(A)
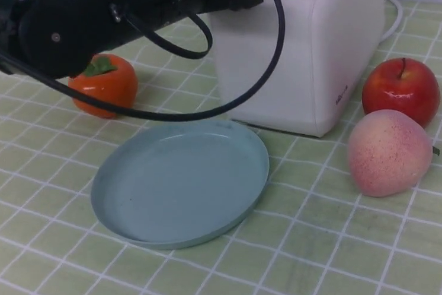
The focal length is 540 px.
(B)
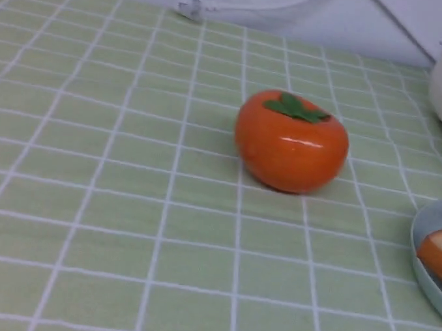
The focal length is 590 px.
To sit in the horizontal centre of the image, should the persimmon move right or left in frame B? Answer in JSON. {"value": "left"}
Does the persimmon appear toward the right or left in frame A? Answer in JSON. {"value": "left"}
